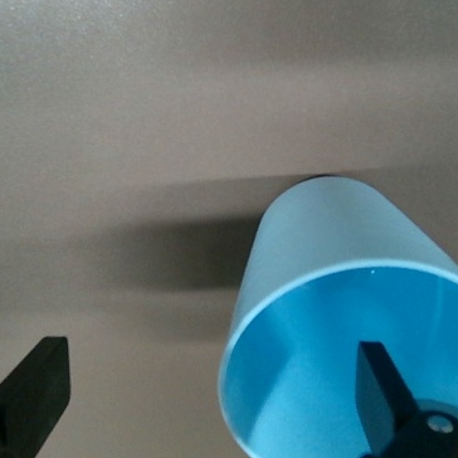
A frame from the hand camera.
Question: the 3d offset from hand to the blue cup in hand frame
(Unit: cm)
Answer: 3.0 cm to the right, 0.6 cm up, 2.6 cm forward

